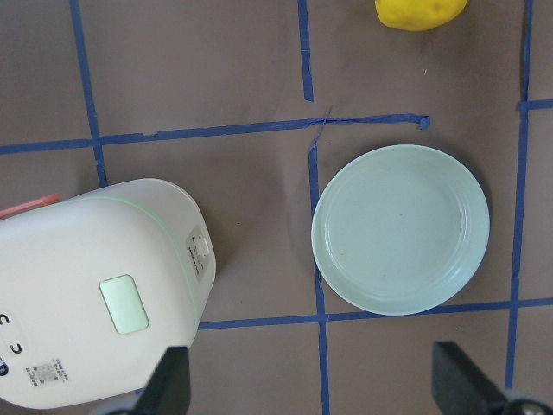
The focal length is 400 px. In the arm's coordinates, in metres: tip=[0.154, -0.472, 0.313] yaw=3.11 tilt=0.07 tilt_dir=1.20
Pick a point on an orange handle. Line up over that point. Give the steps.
Orange handle: pixel (50, 199)
Where the gripper would land: (295, 215)
Offset right in the image ≈ -0.203 m
Offset up in the image ≈ 0.042 m
Image right, in the arm's axes = (cos(yaw), sin(yaw)) = (cos(3.11), sin(3.11)) = (-1.000, 0.032)
Image up, in the arm's axes = (-sin(yaw), cos(yaw)) = (-0.032, -1.000)
Move = offset right * image right + offset up * image up = -0.203 * (-1.000, 0.032) + 0.042 * (-0.032, -1.000) = (0.202, -0.048) m
New position = tip + move = (0.154, -0.472) + (0.202, -0.048) = (0.356, -0.520) m
Length of the move = sqrt(0.202^2 + (-0.048)^2) = 0.208 m
Lined up before the move (within 0.02 m)? 0.208 >= 0.02, so no
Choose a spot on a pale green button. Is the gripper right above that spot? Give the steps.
Pale green button: pixel (122, 297)
Where the gripper would land: (295, 215)
Offset right in the image ≈ -0.131 m
Offset up in the image ≈ -0.027 m
Image right, in the arm's axes = (cos(yaw), sin(yaw)) = (cos(3.11), sin(3.11)) = (-1.000, 0.032)
Image up, in the arm's axes = (-sin(yaw), cos(yaw)) = (-0.032, -1.000)
Move = offset right * image right + offset up * image up = -0.131 * (-1.000, 0.032) + (-0.027) * (-0.032, -1.000) = (0.132, 0.023) m
New position = tip + move = (0.154, -0.472) + (0.132, 0.023) = (0.286, -0.449) m
Length of the move = sqrt(0.132^2 + 0.023^2) = 0.134 m
Lined up (within 0.02 m)? 0.134 >= 0.02, so no
